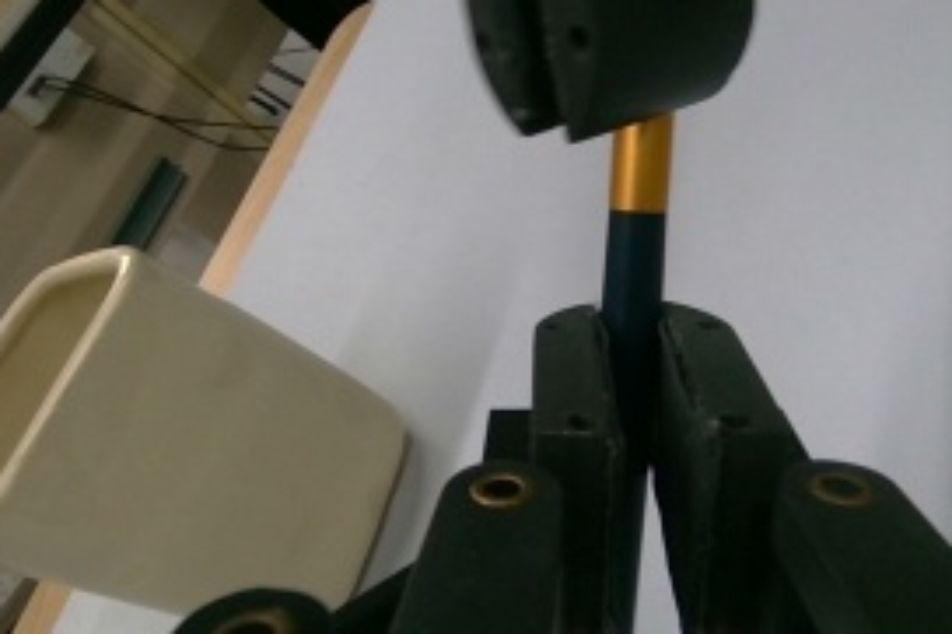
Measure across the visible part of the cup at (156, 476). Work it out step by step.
Physical size ≈ 7.7 cm
Endpoints: (92, 590), (248, 317)
Size in pixels = √((248 − 92)² + (590 − 317)²) = 314 px
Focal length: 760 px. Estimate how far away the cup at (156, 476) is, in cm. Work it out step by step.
Distance = focal length × physical size ÷ size in pixels = 760 × 7.7 ÷ 314 = 18.6 cm
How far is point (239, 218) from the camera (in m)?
0.51
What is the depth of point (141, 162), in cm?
138.7
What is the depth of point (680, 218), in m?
0.24
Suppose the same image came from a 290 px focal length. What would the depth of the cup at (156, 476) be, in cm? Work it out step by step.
Distance = focal length × physical size ÷ size in pixels = 290 × 7.7 ÷ 314 = 7.1 cm
